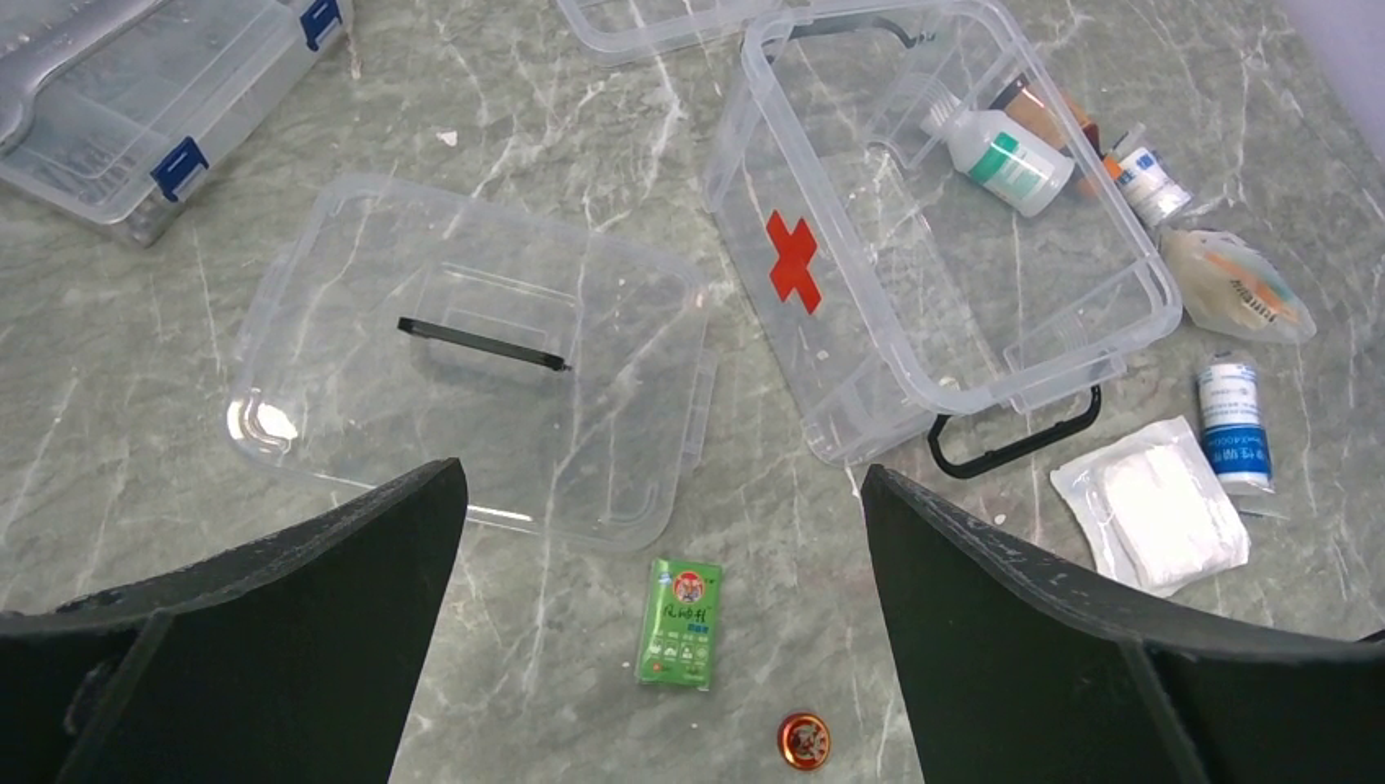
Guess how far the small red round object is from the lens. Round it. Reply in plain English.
The z-distance from the camera to the small red round object is 35 cm.
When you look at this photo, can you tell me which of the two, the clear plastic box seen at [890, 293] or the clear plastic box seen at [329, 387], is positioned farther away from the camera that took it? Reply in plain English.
Checking the clear plastic box seen at [890, 293] against the clear plastic box seen at [329, 387], the farther from the camera turns out to be the clear plastic box seen at [890, 293].
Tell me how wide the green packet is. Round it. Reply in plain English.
The span of the green packet from edge to edge is 3 cm.
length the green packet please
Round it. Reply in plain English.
Measured end to end, the green packet is approximately 6 cm.
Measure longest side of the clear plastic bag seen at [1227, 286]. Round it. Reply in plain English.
The estimate for the length of the clear plastic bag seen at [1227, 286] is 10 cm.
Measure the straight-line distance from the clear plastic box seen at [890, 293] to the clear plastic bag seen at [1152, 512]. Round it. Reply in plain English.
Measured in 3D, the distance from the clear plastic box seen at [890, 293] to the clear plastic bag seen at [1152, 512] is 21 cm.
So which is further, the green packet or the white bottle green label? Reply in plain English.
Checking the green packet against the white bottle green label, the farther from the camera turns out to be the white bottle green label.
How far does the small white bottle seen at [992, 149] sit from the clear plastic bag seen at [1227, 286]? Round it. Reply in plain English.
Between the clear plastic bag seen at [1227, 286] and the small white bottle seen at [992, 149], the distance is 19 cm.
